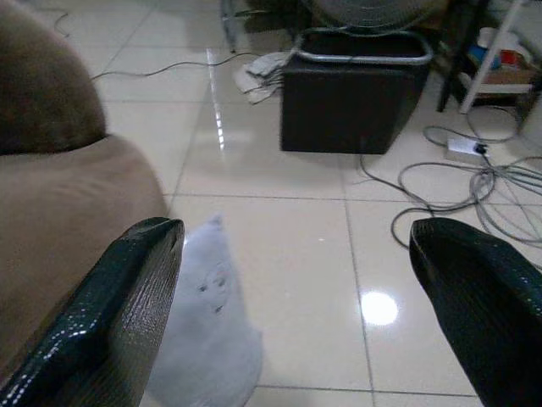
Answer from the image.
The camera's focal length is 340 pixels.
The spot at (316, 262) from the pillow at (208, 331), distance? 45.6 centimeters
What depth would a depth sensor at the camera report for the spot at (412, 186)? 107.7 centimeters
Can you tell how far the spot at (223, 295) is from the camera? 54.3 centimeters
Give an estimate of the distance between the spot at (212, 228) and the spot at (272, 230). 42.9 centimeters
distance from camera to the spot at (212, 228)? 56.3 centimeters
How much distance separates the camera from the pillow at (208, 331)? 50.8 centimeters
